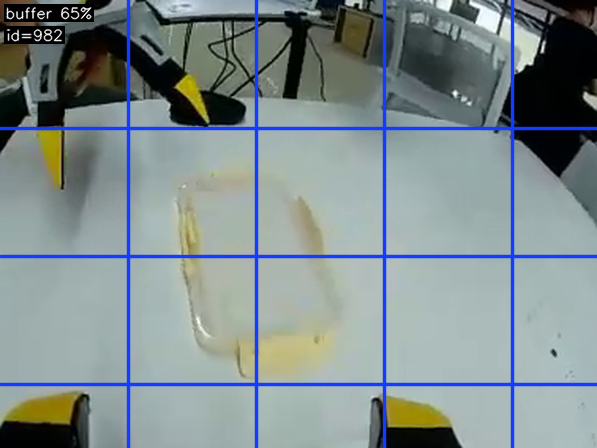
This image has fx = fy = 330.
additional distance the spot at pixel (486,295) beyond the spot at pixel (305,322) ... 0.061m
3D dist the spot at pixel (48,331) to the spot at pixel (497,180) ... 0.625m
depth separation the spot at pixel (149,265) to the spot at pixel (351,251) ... 0.058m
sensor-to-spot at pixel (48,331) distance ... 0.169m
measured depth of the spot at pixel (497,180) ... 0.493m
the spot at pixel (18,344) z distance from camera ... 0.154m
